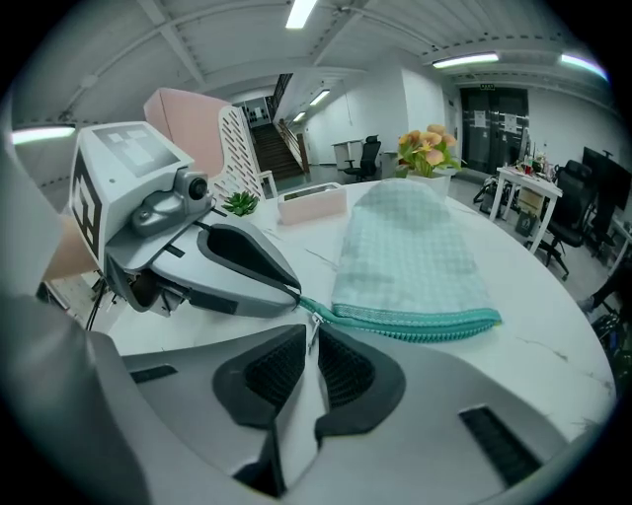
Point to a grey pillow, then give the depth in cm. The camera can't see the grey pillow from here.
